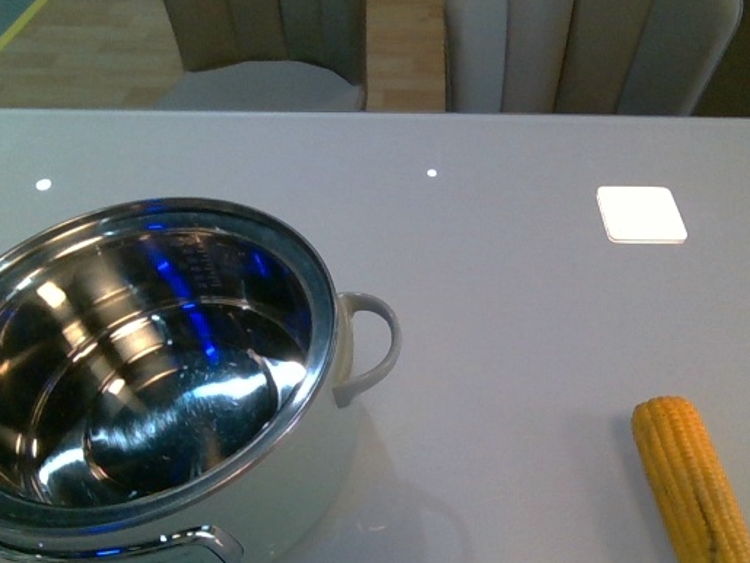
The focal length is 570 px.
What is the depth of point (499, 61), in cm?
109.3
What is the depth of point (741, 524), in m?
0.365
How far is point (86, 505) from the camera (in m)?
0.363
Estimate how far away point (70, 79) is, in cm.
227.6
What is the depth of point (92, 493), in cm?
36.5
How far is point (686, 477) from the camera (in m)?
0.380
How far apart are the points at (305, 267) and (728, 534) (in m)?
0.319
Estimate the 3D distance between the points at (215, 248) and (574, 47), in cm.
95.4
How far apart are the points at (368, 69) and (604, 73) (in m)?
0.752
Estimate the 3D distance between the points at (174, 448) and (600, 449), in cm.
32.3
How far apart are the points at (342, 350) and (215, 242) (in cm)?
14.7
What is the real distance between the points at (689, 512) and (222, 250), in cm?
37.1
